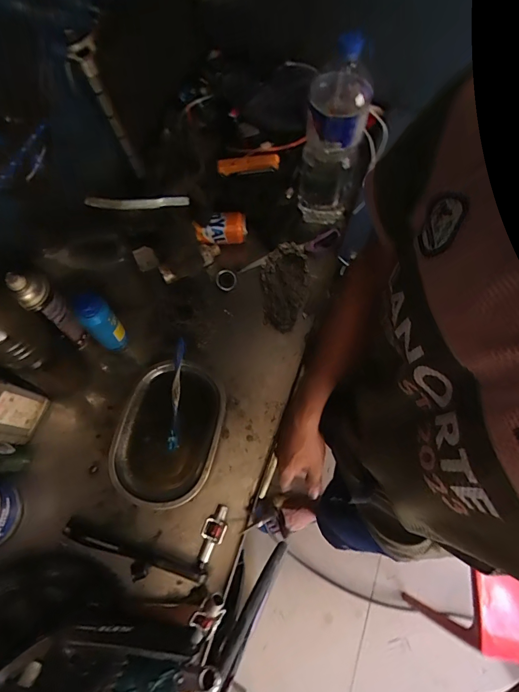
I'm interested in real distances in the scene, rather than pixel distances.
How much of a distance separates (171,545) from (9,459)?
261 mm

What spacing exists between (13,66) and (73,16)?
4.11 inches

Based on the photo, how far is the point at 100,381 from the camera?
64.7 centimetres

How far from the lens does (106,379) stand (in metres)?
0.648

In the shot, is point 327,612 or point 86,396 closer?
point 86,396

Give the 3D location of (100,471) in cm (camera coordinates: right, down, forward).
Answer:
(-24.4, 19.3, 59.4)

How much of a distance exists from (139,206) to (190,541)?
0.540 metres

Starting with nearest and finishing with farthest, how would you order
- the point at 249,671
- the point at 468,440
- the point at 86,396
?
the point at 468,440, the point at 86,396, the point at 249,671

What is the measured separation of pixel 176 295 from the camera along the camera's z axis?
684mm

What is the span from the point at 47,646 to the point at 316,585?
1064mm

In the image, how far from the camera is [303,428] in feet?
1.834

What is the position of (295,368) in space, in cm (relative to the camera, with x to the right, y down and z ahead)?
(6.1, 3.9, 66.2)

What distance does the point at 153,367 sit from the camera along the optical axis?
2.081 feet

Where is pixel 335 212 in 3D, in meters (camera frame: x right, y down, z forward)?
(0.141, -0.250, 0.723)

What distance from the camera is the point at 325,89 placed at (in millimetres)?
560

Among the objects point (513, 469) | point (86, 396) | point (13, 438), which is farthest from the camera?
point (86, 396)

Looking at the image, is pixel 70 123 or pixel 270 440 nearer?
pixel 70 123

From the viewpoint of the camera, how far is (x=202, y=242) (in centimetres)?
70.1

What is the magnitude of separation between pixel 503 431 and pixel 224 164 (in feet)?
2.093

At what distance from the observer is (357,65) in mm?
487

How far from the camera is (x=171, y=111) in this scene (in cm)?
75.5

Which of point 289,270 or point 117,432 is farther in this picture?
point 289,270

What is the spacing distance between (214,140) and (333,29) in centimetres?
35.3
